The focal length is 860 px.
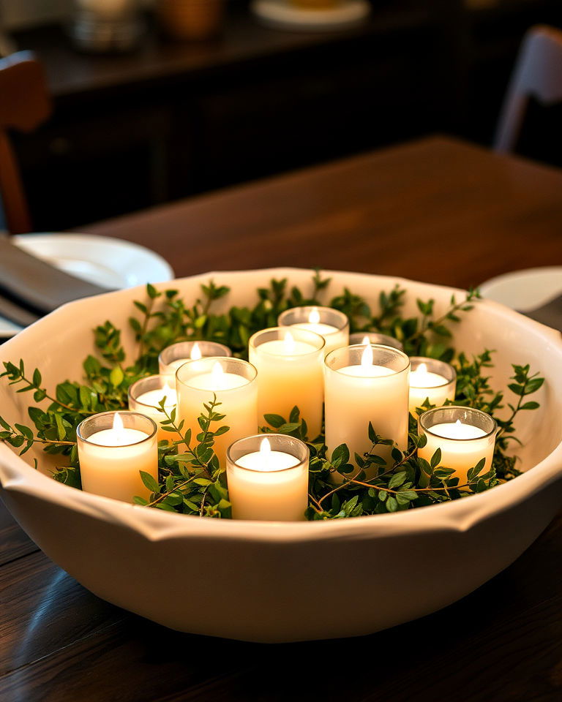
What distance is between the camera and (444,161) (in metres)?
1.62

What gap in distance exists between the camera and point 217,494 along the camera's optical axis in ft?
1.95

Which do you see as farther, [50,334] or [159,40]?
[159,40]

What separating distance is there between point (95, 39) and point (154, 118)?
0.29 m

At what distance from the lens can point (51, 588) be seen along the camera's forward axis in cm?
65

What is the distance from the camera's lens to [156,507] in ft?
1.93

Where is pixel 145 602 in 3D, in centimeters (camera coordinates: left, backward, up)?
(9, -55, -16)

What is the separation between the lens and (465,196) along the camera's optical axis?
1463 millimetres

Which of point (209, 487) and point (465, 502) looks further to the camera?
point (209, 487)

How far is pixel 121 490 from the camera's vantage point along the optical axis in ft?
1.99

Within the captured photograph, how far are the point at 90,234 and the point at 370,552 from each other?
3.08 feet

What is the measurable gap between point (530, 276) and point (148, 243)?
548 millimetres

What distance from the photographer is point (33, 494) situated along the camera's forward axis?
1.71 feet

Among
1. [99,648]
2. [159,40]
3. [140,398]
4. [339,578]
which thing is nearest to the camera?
[339,578]

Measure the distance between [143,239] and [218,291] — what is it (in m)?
0.49

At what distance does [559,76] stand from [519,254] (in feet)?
2.01

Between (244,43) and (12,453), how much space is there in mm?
2319

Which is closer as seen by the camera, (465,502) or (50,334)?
(465,502)

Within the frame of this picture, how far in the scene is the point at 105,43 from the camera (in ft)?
8.13

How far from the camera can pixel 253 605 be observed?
0.52 m

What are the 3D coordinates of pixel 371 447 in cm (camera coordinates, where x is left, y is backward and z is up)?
(-7, -65, -7)

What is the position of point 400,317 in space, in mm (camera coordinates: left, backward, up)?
(-118, -851, 33)

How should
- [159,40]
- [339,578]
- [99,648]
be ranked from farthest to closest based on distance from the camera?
[159,40], [99,648], [339,578]
